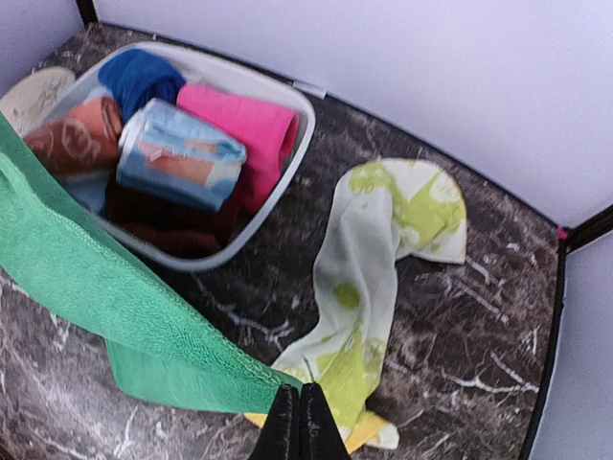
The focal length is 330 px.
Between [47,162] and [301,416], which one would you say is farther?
[47,162]

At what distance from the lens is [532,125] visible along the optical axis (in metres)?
0.39

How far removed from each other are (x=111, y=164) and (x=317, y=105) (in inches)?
12.88

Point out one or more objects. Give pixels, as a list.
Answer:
- green towel (105, 297)

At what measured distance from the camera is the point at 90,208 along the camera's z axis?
324mm

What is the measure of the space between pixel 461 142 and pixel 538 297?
287 mm

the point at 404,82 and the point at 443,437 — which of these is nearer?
the point at 443,437

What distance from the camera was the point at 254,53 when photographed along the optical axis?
0.53 metres

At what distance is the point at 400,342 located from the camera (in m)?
0.37

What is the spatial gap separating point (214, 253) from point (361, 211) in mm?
188

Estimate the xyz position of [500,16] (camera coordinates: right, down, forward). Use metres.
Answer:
(0.255, -0.268, 0.297)

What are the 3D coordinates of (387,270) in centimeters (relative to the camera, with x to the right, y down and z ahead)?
(10.4, 4.6, 36.9)

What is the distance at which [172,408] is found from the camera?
303mm

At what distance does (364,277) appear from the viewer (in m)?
0.37

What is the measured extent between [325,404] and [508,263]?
0.48m

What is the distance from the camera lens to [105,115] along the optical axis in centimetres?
31.7

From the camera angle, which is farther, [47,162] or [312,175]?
[312,175]

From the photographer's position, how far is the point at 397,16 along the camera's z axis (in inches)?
14.62
